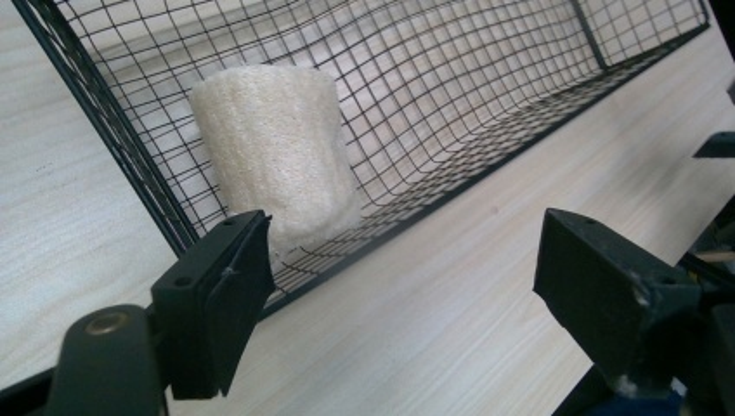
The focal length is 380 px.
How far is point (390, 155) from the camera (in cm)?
24.0
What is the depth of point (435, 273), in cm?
24.6
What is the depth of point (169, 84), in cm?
19.3
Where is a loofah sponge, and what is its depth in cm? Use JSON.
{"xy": [266, 108], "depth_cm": 14.9}
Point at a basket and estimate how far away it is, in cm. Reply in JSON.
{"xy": [465, 73], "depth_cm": 26.9}
